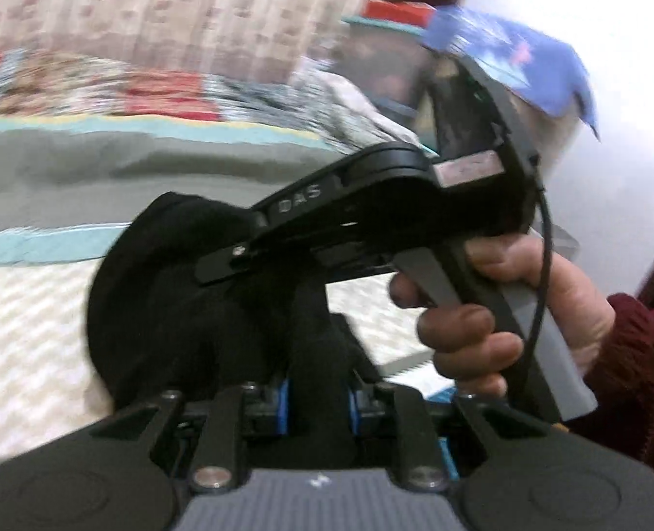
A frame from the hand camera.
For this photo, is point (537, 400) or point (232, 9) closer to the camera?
point (537, 400)
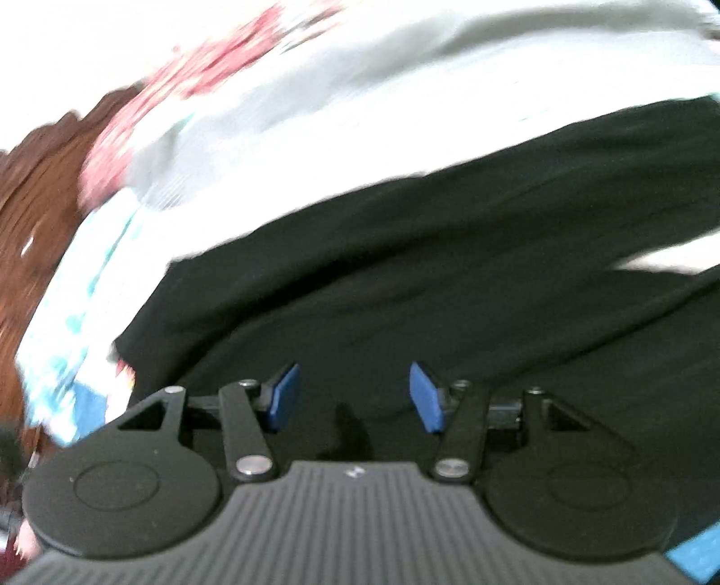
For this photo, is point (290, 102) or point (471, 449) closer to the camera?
point (471, 449)
